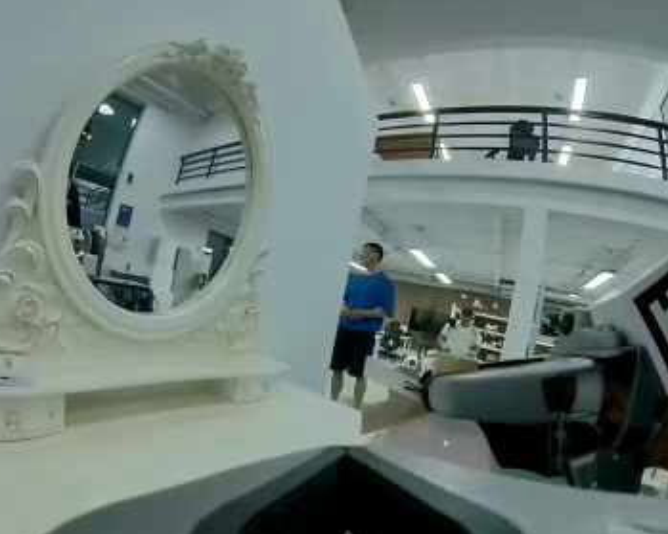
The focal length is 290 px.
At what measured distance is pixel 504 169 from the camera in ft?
8.75

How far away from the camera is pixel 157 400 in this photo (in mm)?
549

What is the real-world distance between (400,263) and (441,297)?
0.90 m

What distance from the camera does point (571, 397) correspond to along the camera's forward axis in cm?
12.3

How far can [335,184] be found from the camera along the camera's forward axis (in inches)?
45.65

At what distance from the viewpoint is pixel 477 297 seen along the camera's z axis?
4369 mm

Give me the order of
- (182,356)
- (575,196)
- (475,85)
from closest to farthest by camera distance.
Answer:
(182,356) → (575,196) → (475,85)

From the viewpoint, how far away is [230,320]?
0.75 metres

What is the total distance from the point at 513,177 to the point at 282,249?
272.0 centimetres

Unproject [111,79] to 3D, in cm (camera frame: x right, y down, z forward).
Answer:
(-41.3, -36.4, 42.6)

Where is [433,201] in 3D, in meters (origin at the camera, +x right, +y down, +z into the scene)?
(1.084, -0.729, 3.073)

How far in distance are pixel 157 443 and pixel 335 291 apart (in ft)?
3.10

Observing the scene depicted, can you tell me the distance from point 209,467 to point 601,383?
0.52 metres

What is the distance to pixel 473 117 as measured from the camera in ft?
11.07

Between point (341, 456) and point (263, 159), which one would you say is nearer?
point (341, 456)

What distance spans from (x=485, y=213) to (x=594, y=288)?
2.44 m

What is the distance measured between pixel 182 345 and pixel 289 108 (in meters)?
0.75

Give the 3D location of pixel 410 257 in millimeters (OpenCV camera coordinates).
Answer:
(1191, -160, 4431)

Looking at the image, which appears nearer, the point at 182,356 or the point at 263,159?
the point at 182,356

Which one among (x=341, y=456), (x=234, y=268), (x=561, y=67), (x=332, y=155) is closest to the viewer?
(x=341, y=456)

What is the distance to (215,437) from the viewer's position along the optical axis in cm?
48.1

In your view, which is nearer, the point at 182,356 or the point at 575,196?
the point at 182,356

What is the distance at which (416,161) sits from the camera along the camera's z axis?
124.49 inches
